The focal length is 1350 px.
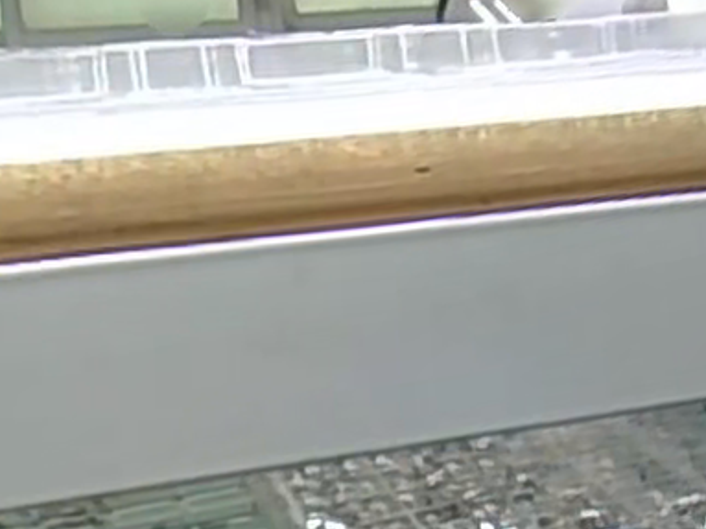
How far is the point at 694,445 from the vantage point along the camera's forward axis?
1.425 metres

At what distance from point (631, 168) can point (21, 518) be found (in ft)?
4.329

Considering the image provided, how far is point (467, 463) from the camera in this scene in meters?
1.418

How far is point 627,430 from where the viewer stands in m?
1.492

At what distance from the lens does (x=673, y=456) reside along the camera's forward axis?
1396 mm

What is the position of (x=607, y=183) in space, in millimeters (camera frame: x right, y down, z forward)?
(45, -15, 240)

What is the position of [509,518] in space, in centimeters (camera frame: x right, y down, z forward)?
(14.6, 23.9, 125.7)

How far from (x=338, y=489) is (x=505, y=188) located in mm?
1182

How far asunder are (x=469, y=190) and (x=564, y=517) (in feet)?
3.456

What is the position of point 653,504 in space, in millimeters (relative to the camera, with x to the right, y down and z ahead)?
(286, 229, 1264)

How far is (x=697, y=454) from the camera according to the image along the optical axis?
139.6 cm

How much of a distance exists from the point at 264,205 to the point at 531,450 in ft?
4.147

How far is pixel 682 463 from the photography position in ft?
4.521

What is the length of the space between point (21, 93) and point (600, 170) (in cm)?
30.7

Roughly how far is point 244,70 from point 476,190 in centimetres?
29.2

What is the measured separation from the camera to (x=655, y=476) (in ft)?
4.449

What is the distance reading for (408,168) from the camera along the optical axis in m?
0.234

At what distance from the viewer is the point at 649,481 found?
1.332 m
